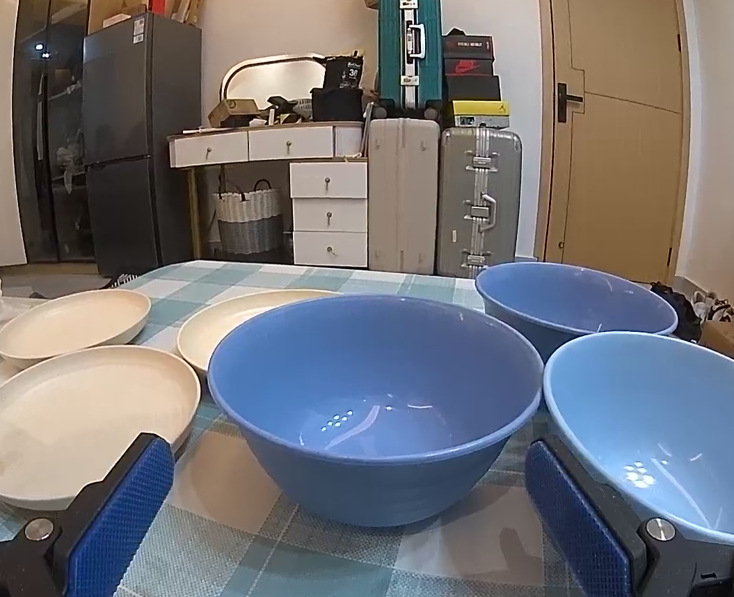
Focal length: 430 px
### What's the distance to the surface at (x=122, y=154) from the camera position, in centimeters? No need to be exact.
It's roughly 207 centimeters from the lens.

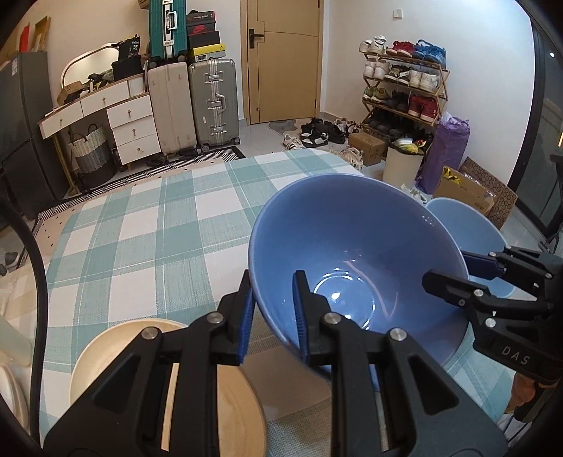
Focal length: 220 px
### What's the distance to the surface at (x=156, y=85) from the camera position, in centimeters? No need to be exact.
It's roughly 148 centimeters from the lens.

